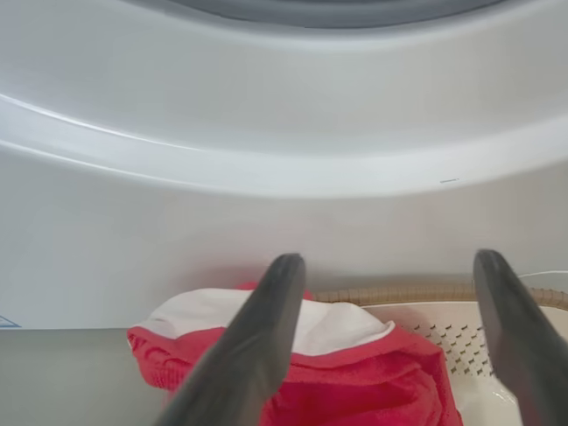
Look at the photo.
Q1. Report the depth value at the point at (383, 331). [cm]
A1. 26.3

Q2. Need the farther of the point at (280, 138) and the point at (133, 24) from the camera.
A2. point at (280, 138)

Q3. Is the point at (40, 311) further back in the scene than the point at (464, 265)? Yes or no?
A3. yes

